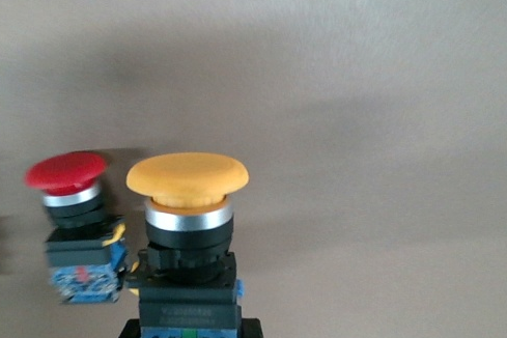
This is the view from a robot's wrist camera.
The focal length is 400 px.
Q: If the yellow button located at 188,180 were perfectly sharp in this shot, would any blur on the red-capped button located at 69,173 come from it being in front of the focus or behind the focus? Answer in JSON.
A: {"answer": "behind the focus"}
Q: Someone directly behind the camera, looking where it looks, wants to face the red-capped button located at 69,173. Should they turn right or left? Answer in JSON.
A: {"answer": "left"}
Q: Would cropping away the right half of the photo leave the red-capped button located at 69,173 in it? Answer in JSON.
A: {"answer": "yes"}
